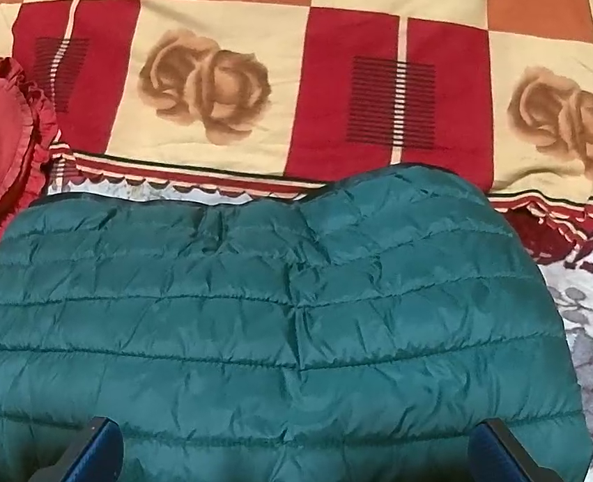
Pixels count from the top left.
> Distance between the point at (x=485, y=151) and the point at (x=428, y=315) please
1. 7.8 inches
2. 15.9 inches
2
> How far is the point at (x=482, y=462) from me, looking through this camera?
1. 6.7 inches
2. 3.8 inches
2
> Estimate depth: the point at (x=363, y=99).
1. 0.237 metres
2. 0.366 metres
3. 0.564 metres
3
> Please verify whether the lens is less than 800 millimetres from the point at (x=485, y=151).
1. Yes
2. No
1
